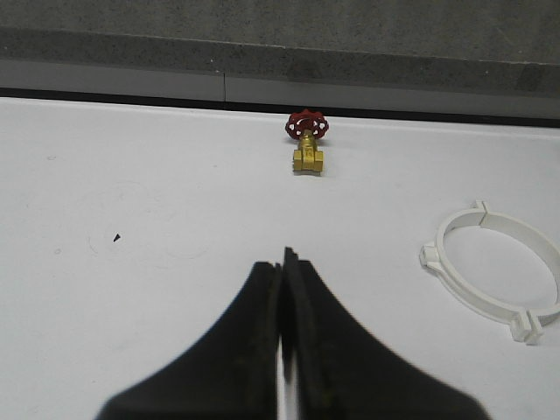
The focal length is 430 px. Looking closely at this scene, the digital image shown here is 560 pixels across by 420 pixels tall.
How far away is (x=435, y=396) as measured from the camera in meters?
0.061

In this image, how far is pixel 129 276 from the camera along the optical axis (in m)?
0.381

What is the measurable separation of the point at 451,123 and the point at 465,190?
133 millimetres

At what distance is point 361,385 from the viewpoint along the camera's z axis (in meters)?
0.064

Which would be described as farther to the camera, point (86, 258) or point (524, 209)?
point (524, 209)

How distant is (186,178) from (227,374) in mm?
424

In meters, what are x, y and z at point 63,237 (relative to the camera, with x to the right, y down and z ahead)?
(-0.205, 0.044, 0.407)

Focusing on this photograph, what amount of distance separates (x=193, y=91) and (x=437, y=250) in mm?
360

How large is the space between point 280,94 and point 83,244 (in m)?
0.305

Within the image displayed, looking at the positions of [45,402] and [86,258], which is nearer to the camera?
[45,402]

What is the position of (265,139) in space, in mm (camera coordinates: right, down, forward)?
(-19, -64, 539)

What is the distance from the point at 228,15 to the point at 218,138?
0.168 m

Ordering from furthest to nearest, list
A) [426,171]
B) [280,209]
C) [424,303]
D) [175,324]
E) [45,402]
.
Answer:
1. [426,171]
2. [280,209]
3. [424,303]
4. [175,324]
5. [45,402]

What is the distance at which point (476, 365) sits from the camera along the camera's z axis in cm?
34.2

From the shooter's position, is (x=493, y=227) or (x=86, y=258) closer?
(x=86, y=258)

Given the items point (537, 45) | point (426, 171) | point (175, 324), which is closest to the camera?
point (175, 324)

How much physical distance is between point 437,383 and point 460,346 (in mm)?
329

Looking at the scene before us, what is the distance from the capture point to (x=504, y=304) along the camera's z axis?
14.31 inches

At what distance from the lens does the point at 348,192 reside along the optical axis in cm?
47.9

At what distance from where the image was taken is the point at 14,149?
1.615ft

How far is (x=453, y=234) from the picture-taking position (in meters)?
0.444

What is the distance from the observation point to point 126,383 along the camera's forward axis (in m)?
0.315

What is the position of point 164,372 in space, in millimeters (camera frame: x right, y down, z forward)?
(-18, 28, 68)
